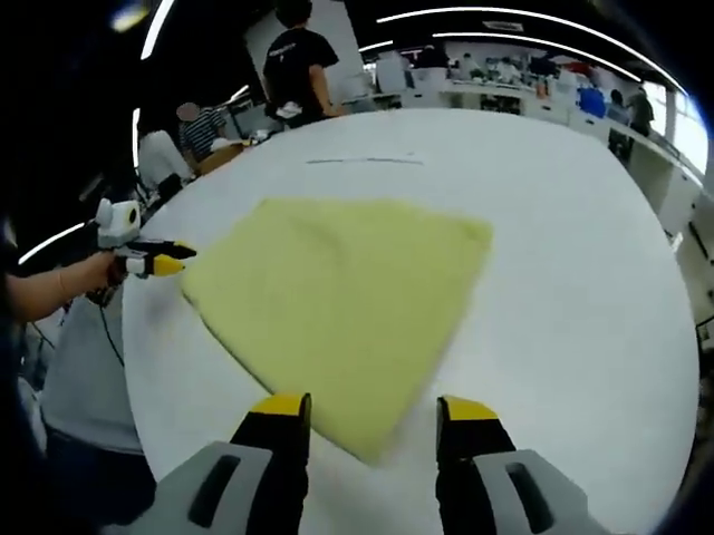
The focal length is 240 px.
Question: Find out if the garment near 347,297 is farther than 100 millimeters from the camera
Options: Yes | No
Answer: Yes

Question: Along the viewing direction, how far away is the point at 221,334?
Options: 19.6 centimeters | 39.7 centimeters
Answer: 19.6 centimeters

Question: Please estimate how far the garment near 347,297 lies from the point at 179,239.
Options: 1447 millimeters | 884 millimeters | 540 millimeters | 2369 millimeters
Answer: 540 millimeters

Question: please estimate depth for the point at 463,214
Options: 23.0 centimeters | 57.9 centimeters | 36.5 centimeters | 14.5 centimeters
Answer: 23.0 centimeters

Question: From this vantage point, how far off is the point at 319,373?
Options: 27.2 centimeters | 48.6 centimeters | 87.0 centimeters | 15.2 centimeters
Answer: 15.2 centimeters

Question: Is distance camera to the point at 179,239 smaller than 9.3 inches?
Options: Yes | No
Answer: No

